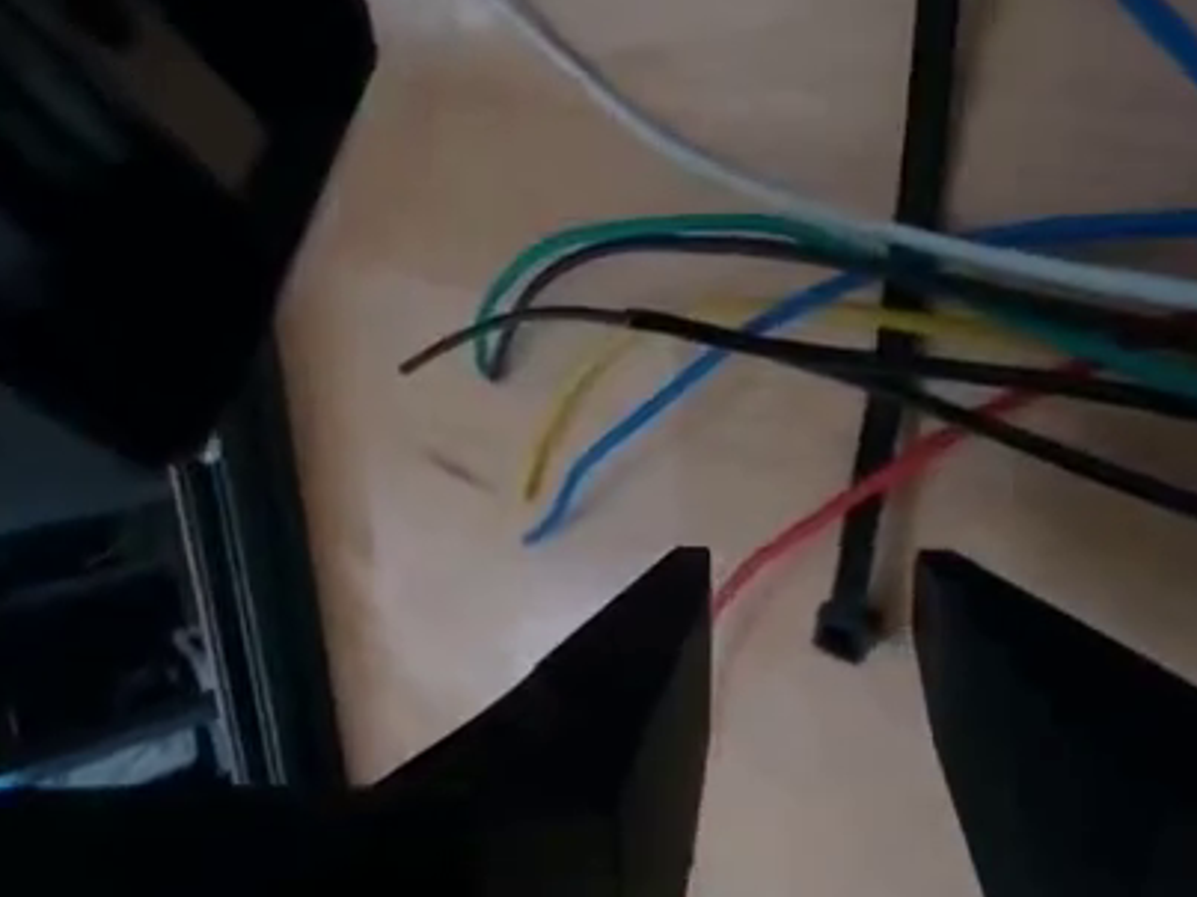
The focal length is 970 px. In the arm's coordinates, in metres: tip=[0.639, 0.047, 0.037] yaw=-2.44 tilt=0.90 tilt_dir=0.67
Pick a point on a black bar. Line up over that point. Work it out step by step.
Black bar: at (845, 619)
Going straight down, the gripper lands at: (950, 541)
Offset right in the image ≈ -0.014 m
Offset up in the image ≈ -0.017 m
Image right, in the arm's axes = (cos(yaw), sin(yaw)) = (cos(-2.44), sin(-2.44)) = (-0.764, -0.645)
Image up, in the arm's axes = (-sin(yaw), cos(yaw)) = (0.645, -0.764)
Move = offset right × image right + offset up × image up = -0.014 × (-0.764, -0.645) + (-0.017) × (0.645, -0.764) = (0.000, 0.022) m
New position = tip + move = (0.639, 0.047) + (0.000, 0.022) = (0.639, 0.069) m
Distance to move = √(0.000² + 0.022²) = 0.022 m
Already lined up (within 0.02 m)? 0.022 ≥ 0.02, so no
